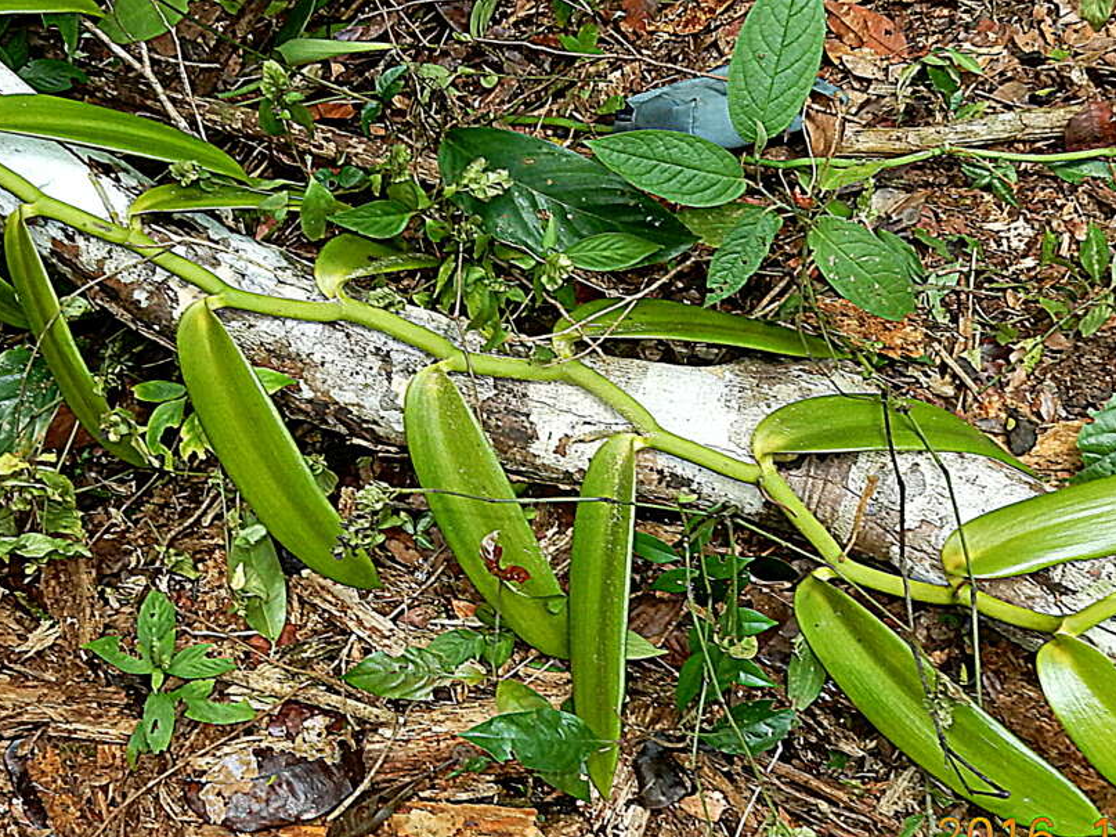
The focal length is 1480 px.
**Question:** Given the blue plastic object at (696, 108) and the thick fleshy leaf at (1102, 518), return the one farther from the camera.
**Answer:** The blue plastic object

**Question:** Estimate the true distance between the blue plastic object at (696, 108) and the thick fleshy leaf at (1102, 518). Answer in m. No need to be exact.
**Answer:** 0.31 meters

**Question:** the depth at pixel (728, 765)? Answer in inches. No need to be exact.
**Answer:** 29 inches

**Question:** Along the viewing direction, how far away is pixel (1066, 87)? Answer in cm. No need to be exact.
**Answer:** 87 centimeters

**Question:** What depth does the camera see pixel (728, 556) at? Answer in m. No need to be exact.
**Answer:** 0.73 meters

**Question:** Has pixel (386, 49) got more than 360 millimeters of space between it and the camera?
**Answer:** Yes

